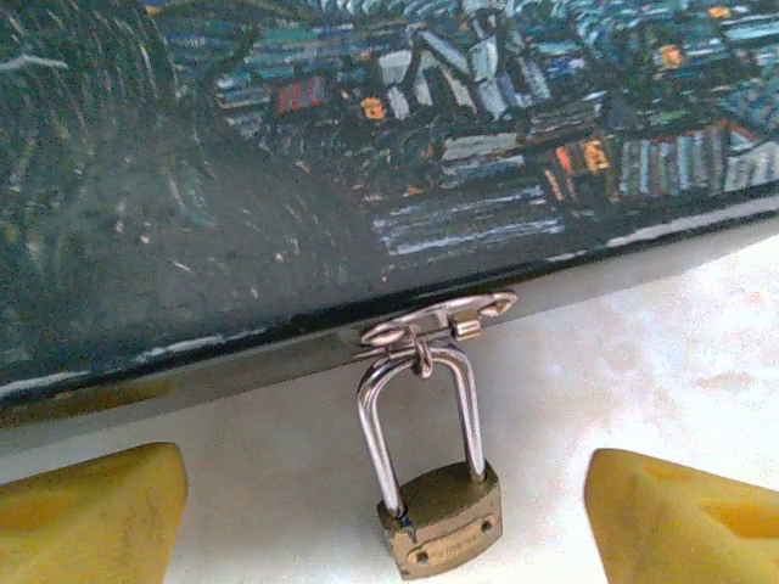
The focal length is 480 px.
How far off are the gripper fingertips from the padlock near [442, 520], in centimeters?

3

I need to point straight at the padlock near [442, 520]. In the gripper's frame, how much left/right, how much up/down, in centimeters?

right: 1, then down: 2

